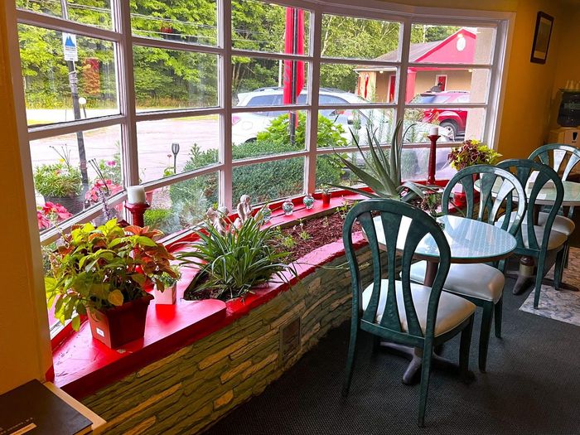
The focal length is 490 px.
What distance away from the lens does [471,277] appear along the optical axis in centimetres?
246

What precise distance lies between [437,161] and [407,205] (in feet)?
8.39

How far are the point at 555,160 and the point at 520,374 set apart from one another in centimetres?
263

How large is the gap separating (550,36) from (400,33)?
2.12 metres

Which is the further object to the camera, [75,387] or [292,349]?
[292,349]

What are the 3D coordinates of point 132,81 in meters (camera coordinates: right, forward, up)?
(-0.66, 2.06, 0.57)

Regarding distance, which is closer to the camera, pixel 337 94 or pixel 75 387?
pixel 75 387

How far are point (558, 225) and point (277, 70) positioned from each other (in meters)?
2.25

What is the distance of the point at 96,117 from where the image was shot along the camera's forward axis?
1.88m

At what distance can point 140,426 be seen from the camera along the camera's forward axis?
1.69m

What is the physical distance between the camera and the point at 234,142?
111 inches

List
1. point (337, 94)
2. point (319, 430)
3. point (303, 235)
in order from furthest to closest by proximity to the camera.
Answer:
point (337, 94) > point (303, 235) > point (319, 430)

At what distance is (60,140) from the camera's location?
5.46 feet

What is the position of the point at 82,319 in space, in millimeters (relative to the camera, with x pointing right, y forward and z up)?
(-768, 1815, -377)

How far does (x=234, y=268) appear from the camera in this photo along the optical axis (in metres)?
2.15

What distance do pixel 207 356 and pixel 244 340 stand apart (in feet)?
0.70

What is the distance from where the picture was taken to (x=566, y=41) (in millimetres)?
5164

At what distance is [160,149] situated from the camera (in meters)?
2.32

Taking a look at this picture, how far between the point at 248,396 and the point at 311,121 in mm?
1865

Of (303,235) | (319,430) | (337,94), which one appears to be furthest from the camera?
(337,94)

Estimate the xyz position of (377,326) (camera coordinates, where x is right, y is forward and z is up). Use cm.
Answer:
(38, 212, -47)

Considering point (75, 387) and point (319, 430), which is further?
point (319, 430)

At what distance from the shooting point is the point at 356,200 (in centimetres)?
360
